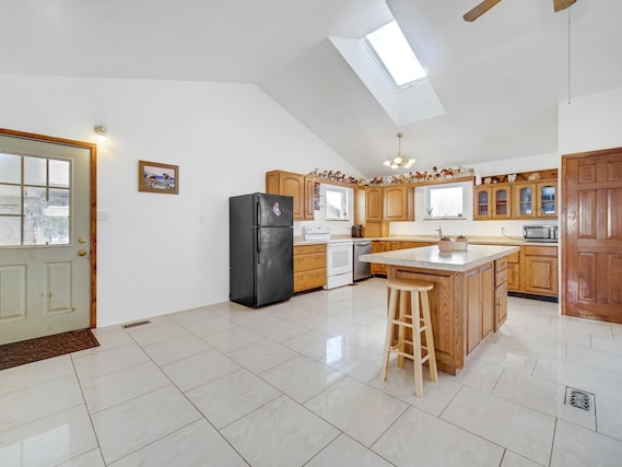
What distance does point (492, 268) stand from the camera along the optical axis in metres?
2.87

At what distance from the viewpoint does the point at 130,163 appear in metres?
3.48

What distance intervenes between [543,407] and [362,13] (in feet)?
12.9

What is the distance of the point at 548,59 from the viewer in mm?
3325

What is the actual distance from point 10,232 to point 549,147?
7.20m

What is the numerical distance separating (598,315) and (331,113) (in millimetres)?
4654

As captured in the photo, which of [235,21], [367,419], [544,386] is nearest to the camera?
[367,419]

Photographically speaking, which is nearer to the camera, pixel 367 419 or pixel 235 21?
pixel 367 419

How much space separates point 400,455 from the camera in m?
1.48

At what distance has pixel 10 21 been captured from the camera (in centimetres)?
205

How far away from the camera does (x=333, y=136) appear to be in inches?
228

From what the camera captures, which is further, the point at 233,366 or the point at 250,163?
the point at 250,163

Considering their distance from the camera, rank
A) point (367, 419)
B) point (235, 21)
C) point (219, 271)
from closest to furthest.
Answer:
point (367, 419) → point (235, 21) → point (219, 271)

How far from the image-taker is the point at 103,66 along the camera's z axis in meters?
3.02

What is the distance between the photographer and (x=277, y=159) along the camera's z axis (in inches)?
203

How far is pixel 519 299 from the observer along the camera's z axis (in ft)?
15.3

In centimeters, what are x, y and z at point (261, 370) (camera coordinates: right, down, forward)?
(-40, 110, 234)

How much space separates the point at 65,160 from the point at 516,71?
5.25m

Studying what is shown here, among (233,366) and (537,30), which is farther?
(537,30)

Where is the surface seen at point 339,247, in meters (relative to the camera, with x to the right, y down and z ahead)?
(0.52, 0.27, 5.47)

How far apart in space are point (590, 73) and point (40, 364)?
6.22 meters

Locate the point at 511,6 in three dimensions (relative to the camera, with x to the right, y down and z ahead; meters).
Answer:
(1.92, -2.18, 2.84)

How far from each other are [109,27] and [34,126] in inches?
52.8
